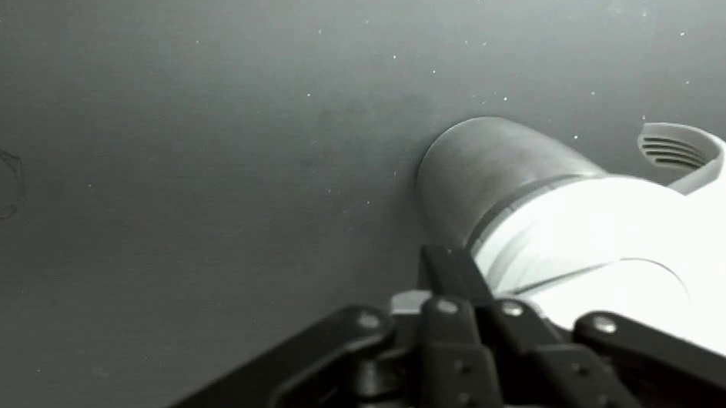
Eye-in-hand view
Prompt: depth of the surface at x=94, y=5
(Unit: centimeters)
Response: Approximately 39.7 centimeters

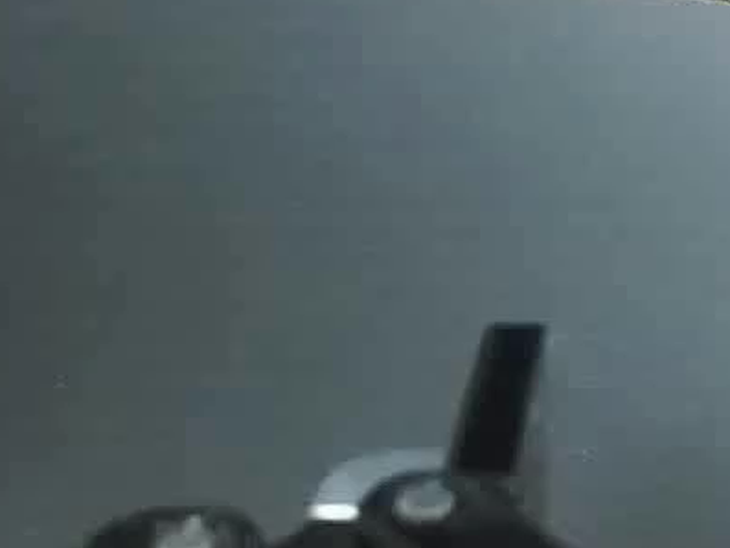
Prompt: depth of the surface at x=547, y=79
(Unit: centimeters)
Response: Approximately 56.2 centimeters

